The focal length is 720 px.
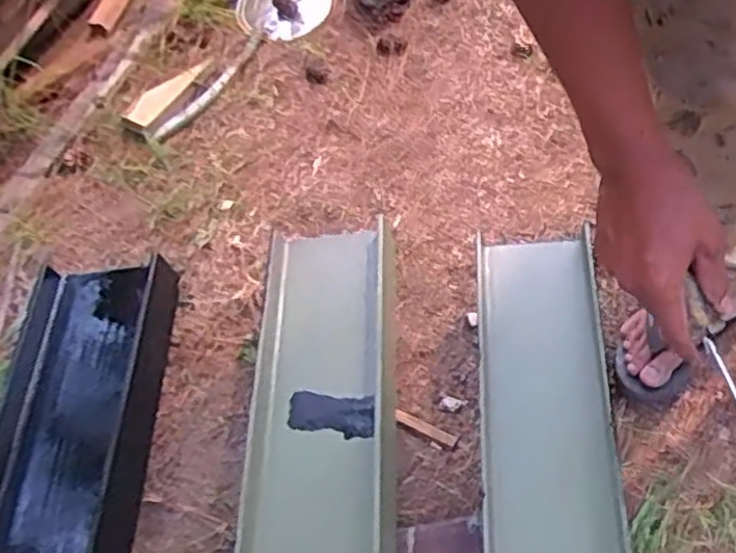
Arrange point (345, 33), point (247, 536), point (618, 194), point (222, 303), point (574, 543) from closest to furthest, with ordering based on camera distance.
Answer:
point (618, 194) → point (574, 543) → point (247, 536) → point (222, 303) → point (345, 33)

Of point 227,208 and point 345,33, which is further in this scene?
point 345,33

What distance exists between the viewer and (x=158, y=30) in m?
1.467

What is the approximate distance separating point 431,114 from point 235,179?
0.340 m

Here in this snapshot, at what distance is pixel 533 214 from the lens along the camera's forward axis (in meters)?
1.084

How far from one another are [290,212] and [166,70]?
43.4cm

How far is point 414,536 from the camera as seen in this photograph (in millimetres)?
831

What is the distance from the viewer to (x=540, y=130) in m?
1.166

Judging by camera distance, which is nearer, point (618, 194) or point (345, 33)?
point (618, 194)

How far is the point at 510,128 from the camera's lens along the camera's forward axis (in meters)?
1.190

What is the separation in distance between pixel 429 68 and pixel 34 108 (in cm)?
68.0

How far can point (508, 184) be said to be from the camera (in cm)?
113.1

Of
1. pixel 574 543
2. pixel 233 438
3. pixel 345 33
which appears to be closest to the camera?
pixel 574 543

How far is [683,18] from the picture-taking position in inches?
22.83

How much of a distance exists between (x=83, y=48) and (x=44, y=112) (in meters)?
0.148

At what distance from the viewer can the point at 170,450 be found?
3.372 ft

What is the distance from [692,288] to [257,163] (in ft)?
2.953

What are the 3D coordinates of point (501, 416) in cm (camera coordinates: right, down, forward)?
(15.2, 15.4, 79.1)

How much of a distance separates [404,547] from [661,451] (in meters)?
0.324

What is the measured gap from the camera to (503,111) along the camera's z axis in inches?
47.69

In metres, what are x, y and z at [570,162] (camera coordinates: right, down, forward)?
(0.329, -0.185, 1.118)

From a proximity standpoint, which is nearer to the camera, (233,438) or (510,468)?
(510,468)

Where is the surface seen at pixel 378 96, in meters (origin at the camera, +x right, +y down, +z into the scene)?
(0.027, -0.322, 1.298)
